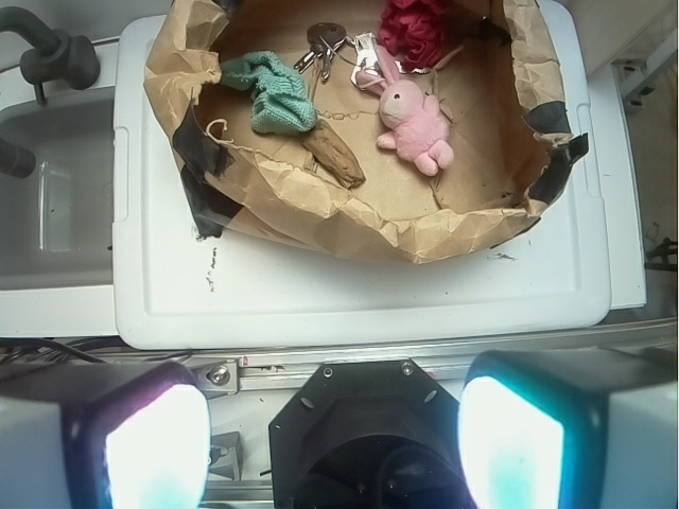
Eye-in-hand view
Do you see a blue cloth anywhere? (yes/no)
yes
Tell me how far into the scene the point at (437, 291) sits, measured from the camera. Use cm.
27.9 cm, roughly.
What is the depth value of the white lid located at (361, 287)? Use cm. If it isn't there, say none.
28.2 cm from the camera.
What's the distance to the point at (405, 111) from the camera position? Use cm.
The camera is 26.3 cm from the point at (405, 111).
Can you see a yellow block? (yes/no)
no
